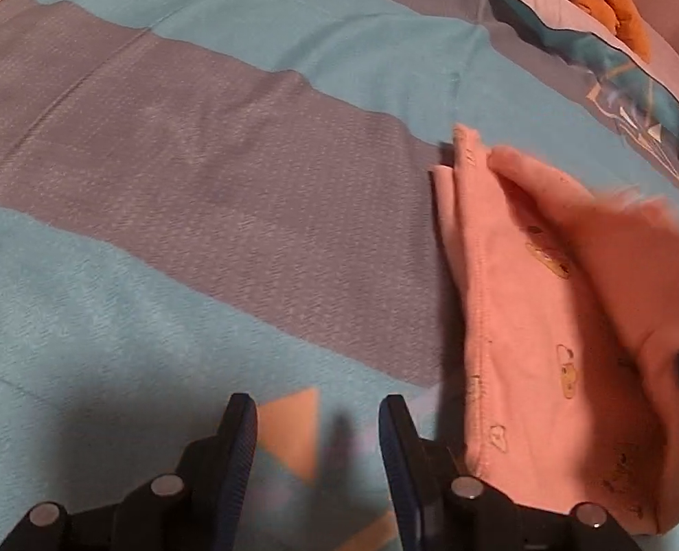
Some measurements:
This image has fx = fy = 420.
1. In this picture, how far from the camera is the small pink garment located at (548,333)? A rough figure will do.
19 centimetres
2. How much farther from the viewer is pixel (460,191) than pixel (341,335)? A rough figure will do.
5 centimetres
3. Can you estimate how far the small pink garment located at (548,333) is from pixel (341,335)? A rough figure will do.
10 centimetres
4. how far away is pixel (370,335) from pixel (221,178)
A rough figure will do.
10 centimetres
5. What's the z-distance of pixel (370,335) from the camera? A rough figure will do.
18 centimetres
6. Could you work out the distance between pixel (460,191) and pixel (180,56)? A rough figure will do.
19 centimetres
7. What is the depth value of pixel (196,72)? A rough figure will do.
23 centimetres
